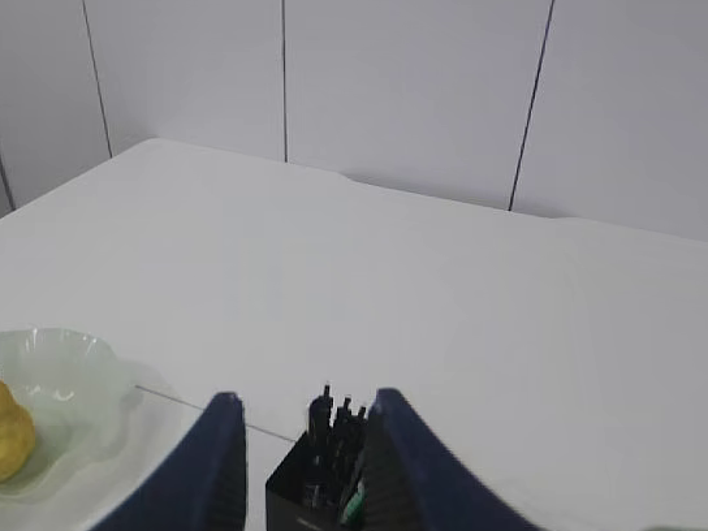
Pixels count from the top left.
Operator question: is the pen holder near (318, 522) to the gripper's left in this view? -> no
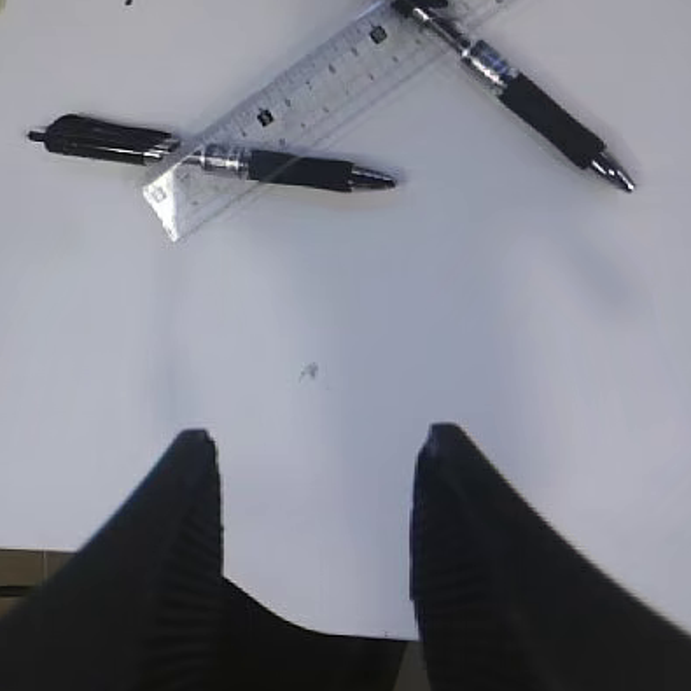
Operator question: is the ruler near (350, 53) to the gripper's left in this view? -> no
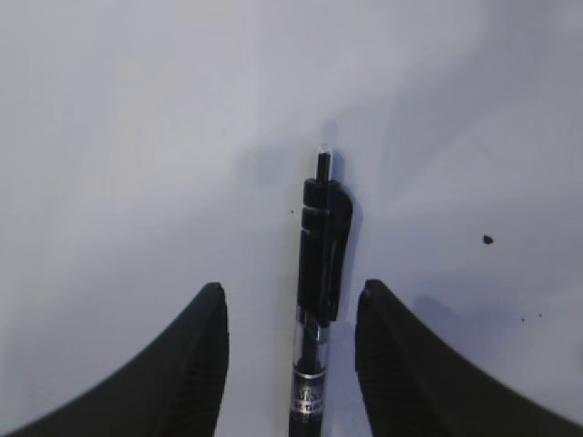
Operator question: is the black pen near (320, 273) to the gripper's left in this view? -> no
